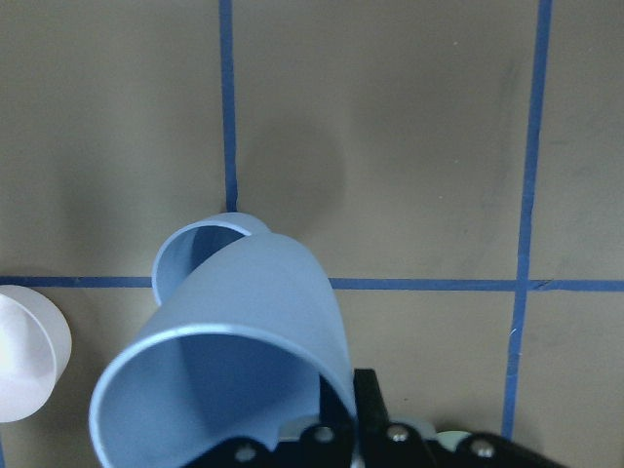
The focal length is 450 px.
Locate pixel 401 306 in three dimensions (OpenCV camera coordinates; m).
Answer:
(0.076, 0.061, 0.389)

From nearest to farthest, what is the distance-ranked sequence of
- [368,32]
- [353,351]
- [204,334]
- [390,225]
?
[204,334]
[368,32]
[390,225]
[353,351]

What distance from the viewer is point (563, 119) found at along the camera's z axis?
1.154ft

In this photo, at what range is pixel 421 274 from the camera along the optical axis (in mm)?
383

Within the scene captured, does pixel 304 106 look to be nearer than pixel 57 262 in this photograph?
Yes

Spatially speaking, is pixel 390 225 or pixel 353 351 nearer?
pixel 390 225

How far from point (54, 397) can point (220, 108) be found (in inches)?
12.10

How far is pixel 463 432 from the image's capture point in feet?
1.335

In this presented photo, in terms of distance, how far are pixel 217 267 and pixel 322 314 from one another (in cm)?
4.3

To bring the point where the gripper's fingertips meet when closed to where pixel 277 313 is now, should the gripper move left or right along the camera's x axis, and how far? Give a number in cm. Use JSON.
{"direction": "left", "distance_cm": 2.3}

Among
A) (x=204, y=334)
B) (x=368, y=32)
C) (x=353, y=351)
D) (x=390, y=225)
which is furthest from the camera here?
(x=353, y=351)

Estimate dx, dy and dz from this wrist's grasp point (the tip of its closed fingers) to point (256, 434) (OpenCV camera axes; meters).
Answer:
(-0.034, 0.019, 0.015)

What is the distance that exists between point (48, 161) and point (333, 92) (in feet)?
0.799

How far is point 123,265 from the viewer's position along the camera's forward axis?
0.393 metres

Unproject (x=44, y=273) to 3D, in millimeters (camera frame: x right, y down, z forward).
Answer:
(-237, 33, 398)

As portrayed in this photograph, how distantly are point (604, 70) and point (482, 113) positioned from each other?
96mm

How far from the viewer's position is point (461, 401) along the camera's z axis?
406 mm

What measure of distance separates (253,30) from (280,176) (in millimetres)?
114

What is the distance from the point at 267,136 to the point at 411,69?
12.4 cm

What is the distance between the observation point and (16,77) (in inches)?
14.32

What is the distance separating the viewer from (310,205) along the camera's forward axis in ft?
1.227

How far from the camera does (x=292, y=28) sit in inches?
13.62

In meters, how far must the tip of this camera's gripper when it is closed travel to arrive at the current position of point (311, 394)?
0.025

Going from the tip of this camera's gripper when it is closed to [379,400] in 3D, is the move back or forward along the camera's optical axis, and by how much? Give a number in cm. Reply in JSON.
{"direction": "back", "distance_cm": 2.5}

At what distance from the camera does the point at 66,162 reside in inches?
14.81

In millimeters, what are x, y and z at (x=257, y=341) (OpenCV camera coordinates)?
(-26, 51, 216)
